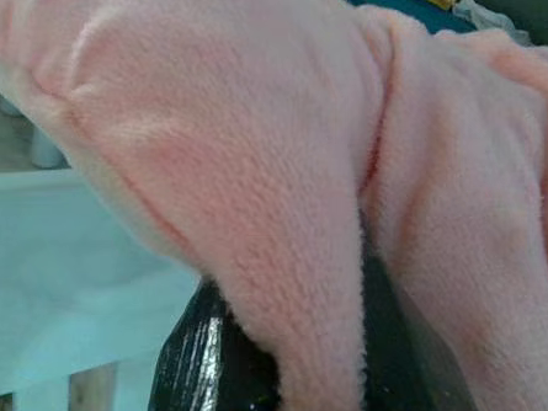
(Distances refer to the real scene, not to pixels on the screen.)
| distance point x=155, y=135 to point x=301, y=59 | 0.030 metres |
| point x=405, y=256 depth value | 0.092 metres |
| foreground pick, point x=349, y=122 vs point x=228, y=227 | Point x=228, y=227 |
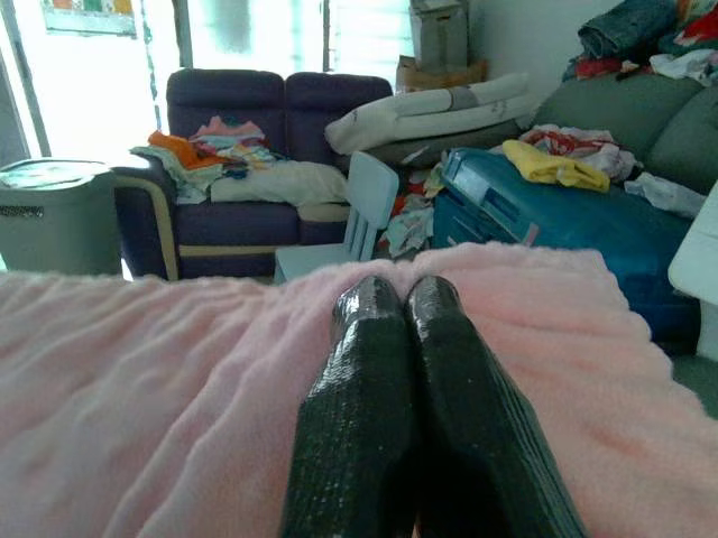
| distance point x=506, y=192 to point x=577, y=397 | 0.853 metres |
| point x=514, y=192 depth value | 0.891 metres |
| foreground pick, point x=680, y=17 vs point x=577, y=397 | Point x=577, y=397 |
